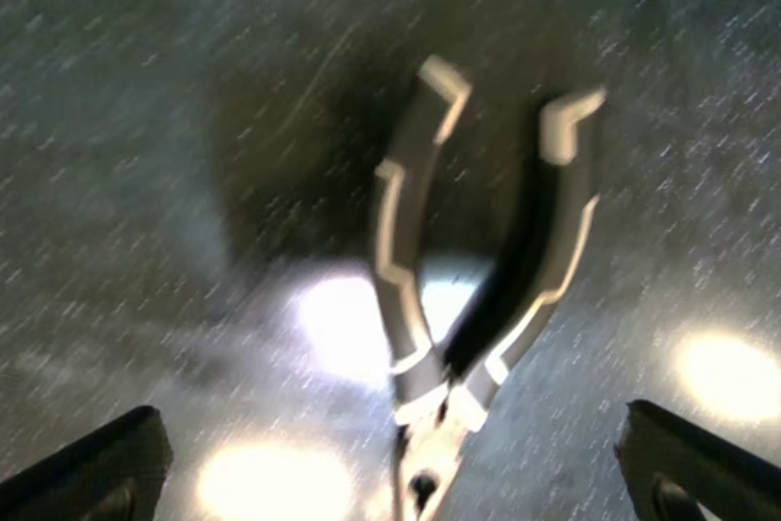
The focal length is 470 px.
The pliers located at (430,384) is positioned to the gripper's right.
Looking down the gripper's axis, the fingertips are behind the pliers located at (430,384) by 1.4 in.
